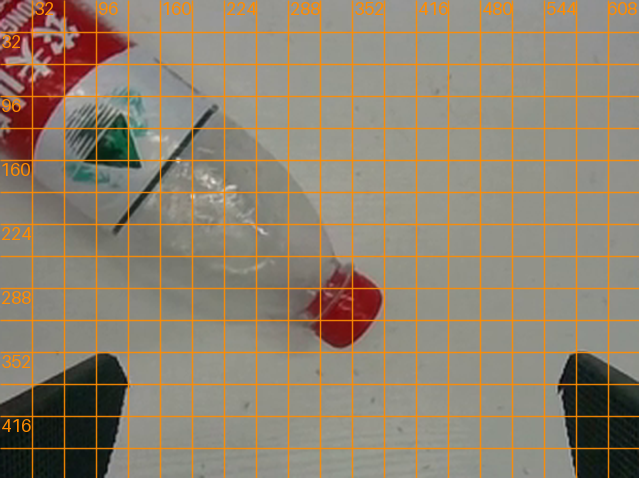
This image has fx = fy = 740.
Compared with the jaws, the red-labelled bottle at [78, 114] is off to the left.
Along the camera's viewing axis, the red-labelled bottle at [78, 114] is 0.248 m out.
